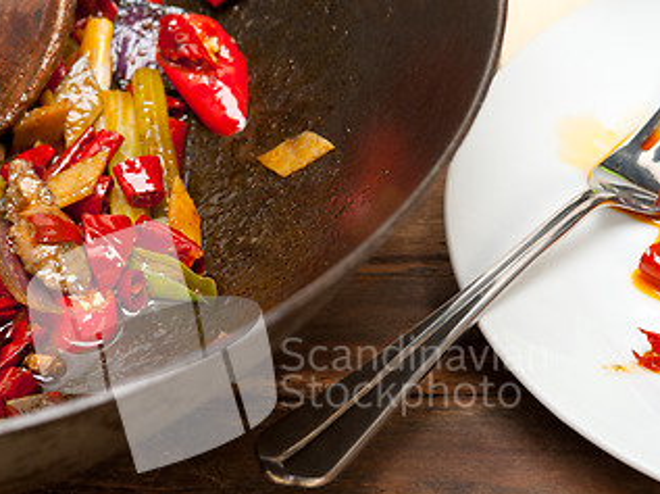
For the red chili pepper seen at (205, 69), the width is 22 mm.
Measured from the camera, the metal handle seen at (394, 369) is 374 mm away.
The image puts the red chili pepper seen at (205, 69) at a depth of 445 mm.
